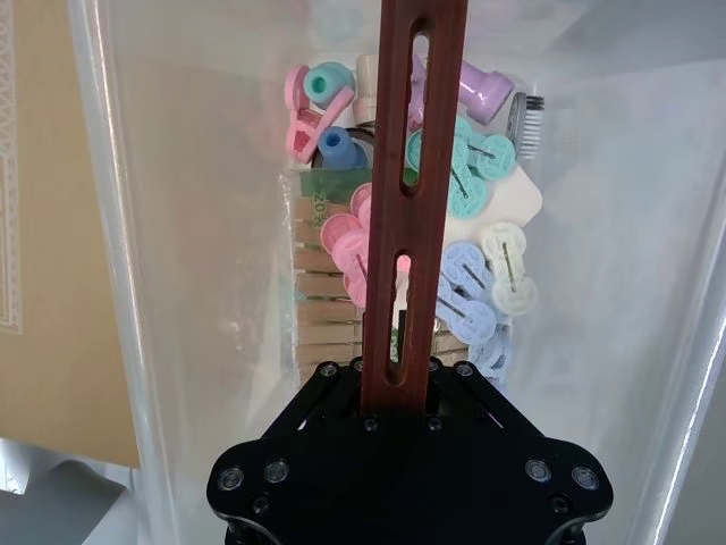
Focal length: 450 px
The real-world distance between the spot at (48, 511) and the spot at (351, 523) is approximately 54 cm.
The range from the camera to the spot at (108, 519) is 49 cm.
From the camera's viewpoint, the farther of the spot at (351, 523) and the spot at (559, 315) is the spot at (559, 315).
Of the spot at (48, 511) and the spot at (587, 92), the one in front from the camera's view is the spot at (587, 92).
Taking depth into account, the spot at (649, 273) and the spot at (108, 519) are 59 cm apart.
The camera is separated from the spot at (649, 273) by 33 cm.
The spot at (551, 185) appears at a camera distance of 31 cm.
